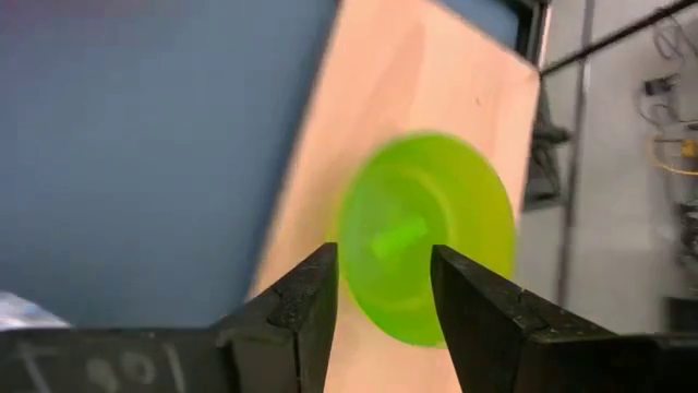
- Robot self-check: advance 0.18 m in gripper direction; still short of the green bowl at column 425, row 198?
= No
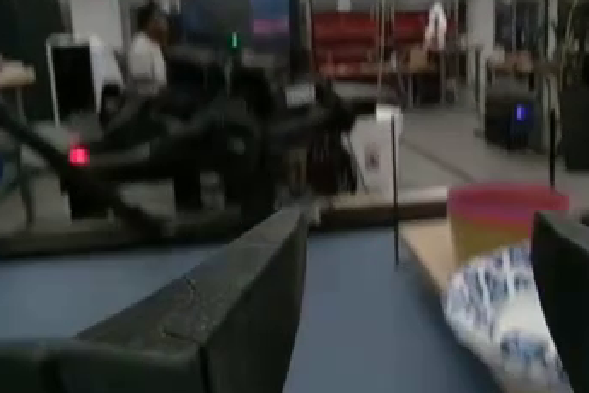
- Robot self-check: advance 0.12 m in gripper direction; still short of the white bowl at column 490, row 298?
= Yes
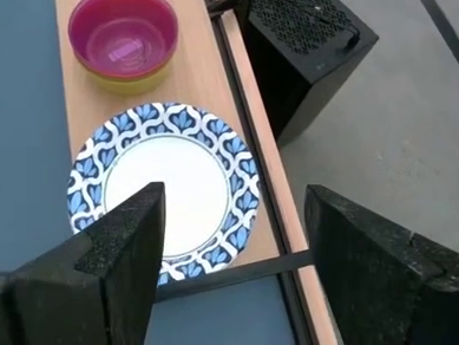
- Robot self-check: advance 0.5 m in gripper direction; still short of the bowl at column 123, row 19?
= No
